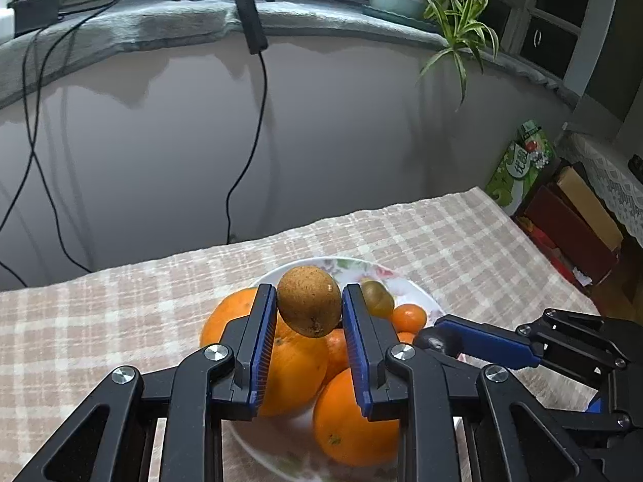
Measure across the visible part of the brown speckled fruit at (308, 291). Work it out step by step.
True size: about 3.0 cm
Edge pixels: (308, 265), (308, 337)
Size in the image = 337 - 265 = 72 px
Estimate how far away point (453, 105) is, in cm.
51.6
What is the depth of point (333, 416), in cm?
13.4
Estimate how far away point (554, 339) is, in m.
0.110
